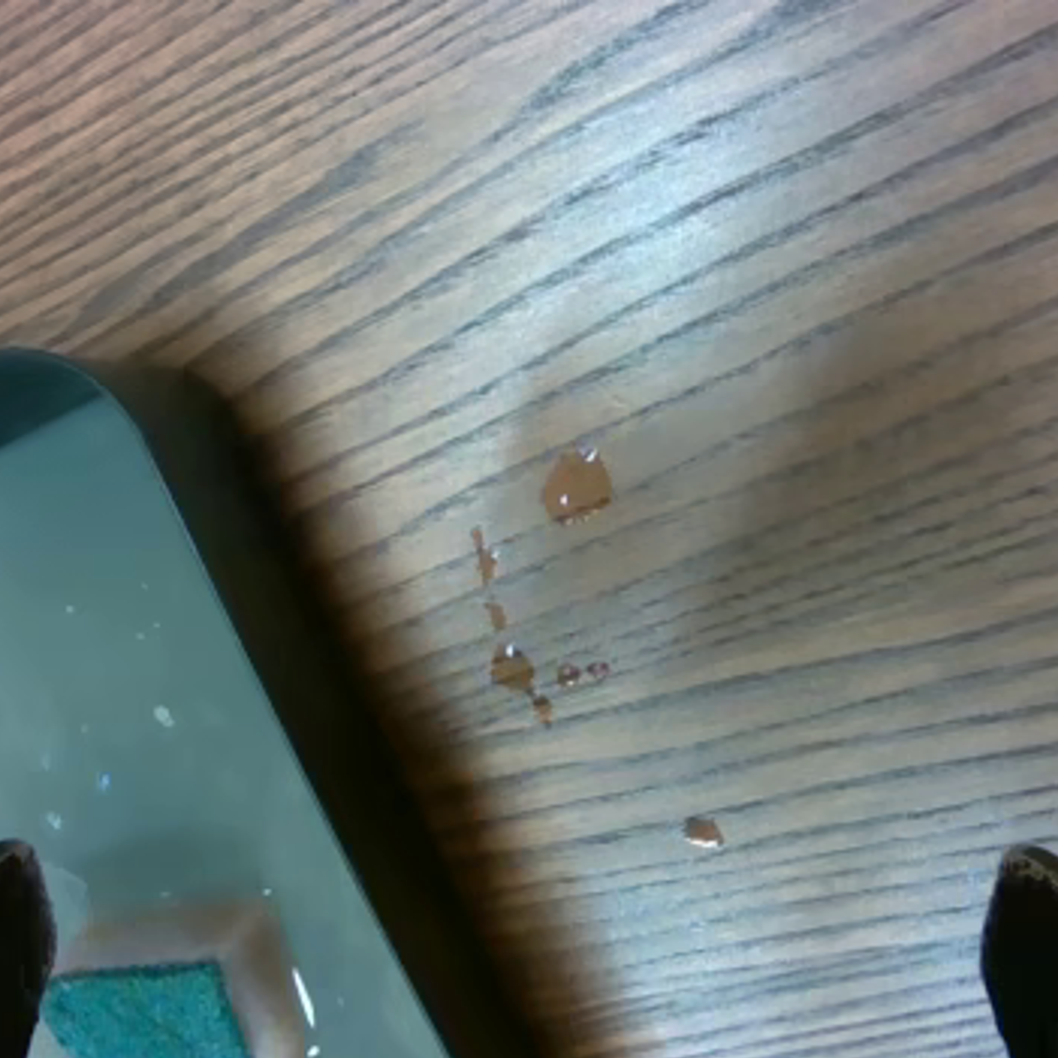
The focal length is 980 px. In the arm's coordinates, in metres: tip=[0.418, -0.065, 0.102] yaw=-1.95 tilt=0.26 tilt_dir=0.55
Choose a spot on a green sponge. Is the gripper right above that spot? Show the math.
Green sponge: at (143, 1026)
Spot straight below the gripper: (628, 571)
Gap right in the image ~ -0.103 m
Gap up in the image ~ -0.106 m
Image right, in the arm's axes = (cos(yaw), sin(yaw)) = (cos(-1.95), sin(-1.95)) = (-0.370, -0.929)
Image up, in the arm's axes = (-sin(yaw), cos(yaw)) = (0.929, -0.370)
Move = gap right * image right + gap up * image up = -0.103 * (-0.370, -0.929) + (-0.106) * (0.929, -0.370) = (-0.060, 0.135) m
New position = tip + move = (0.418, -0.065) + (-0.060, 0.135) = (0.358, 0.070) m
Distance to move = sqrt((-0.060)**2 + 0.135**2) = 0.148 m
Lined up (within 0.02 m)? 0.148 >= 0.02, so no
